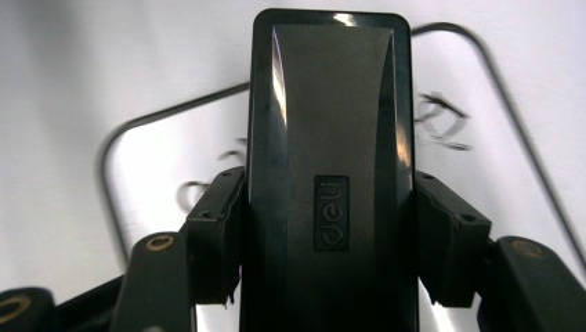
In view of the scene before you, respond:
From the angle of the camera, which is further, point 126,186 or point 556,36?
point 556,36

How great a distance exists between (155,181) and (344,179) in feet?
0.240

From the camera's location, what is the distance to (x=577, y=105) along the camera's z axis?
0.129 meters

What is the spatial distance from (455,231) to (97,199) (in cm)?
11.8

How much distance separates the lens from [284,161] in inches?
3.07

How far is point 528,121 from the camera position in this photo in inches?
4.99

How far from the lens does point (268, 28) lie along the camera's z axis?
0.269 feet

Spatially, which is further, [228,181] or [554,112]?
[554,112]

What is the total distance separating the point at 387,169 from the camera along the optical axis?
7.8 cm

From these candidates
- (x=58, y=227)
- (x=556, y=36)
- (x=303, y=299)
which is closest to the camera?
(x=303, y=299)

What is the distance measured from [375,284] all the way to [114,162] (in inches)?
3.94

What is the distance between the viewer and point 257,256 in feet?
0.249

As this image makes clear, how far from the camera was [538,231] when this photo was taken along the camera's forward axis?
11.7 cm

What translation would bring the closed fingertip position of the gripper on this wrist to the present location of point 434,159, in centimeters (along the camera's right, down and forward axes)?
(4.7, -0.9, 0.6)

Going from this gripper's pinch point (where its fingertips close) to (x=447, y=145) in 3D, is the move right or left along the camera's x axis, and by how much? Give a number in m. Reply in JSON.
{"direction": "right", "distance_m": 0.053}

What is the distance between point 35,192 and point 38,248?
20 millimetres

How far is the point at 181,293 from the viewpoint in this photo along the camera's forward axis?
4.4 centimetres

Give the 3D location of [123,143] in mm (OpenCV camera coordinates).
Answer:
(-64, -9, 113)

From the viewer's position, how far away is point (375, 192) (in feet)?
0.253

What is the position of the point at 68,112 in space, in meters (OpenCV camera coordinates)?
(-0.088, -0.021, 0.117)

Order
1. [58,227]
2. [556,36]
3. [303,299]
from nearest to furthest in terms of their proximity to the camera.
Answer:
[303,299]
[58,227]
[556,36]

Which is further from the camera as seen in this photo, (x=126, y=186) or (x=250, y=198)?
(x=126, y=186)

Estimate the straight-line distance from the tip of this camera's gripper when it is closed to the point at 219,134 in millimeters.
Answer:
41

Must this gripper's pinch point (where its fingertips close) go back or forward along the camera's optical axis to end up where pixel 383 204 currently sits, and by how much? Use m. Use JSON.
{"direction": "back", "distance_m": 0.035}

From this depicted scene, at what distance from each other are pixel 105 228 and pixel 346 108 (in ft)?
0.319

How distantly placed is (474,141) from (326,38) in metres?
0.079

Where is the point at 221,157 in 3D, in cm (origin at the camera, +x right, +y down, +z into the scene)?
(-2.7, -0.3, 11.4)
